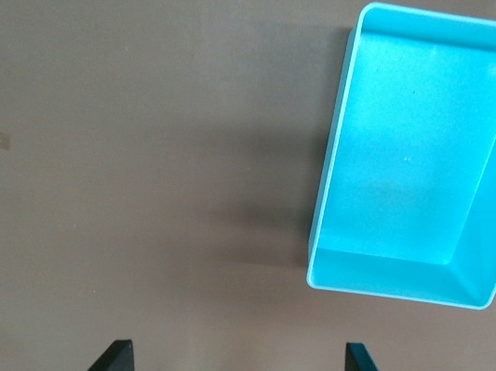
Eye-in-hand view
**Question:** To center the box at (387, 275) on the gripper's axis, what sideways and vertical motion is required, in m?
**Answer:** Right by 0.182 metres, then down by 0.055 metres.

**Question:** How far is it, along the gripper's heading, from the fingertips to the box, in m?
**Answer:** Approx. 0.330 metres.

